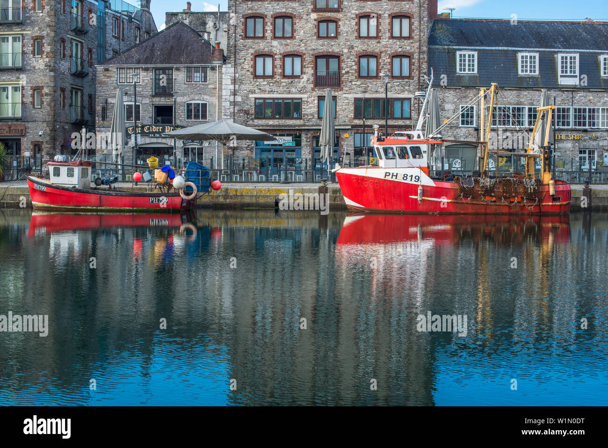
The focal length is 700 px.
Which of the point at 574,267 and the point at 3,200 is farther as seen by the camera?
the point at 3,200

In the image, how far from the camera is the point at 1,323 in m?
10.4

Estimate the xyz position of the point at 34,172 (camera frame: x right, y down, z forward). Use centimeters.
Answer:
(-1536, -296, 4019)

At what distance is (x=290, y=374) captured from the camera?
26.5 ft

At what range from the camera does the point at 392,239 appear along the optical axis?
21.0m

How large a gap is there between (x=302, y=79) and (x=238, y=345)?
3871cm

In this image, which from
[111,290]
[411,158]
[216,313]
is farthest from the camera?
[411,158]

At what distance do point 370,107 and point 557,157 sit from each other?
499 inches

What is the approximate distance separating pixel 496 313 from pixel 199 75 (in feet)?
130

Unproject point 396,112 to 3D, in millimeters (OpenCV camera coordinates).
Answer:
(6113, -7329, 46375)

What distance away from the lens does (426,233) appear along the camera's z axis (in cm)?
2294

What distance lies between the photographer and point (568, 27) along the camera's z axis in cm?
4894

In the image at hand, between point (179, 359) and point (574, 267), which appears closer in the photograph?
point (179, 359)

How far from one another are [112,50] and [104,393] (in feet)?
173

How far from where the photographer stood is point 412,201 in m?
30.4

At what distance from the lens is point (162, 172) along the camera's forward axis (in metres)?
31.0

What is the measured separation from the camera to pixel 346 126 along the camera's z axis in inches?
1804

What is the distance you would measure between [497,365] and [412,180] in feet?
72.5

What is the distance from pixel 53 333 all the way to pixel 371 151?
37.0m

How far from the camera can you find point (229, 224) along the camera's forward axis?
26.5 metres

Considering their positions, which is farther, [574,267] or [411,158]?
[411,158]

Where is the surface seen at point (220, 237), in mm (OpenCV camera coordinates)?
(-2598, 408, 21922)

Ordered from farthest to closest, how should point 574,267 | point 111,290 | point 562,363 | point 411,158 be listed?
point 411,158 → point 574,267 → point 111,290 → point 562,363
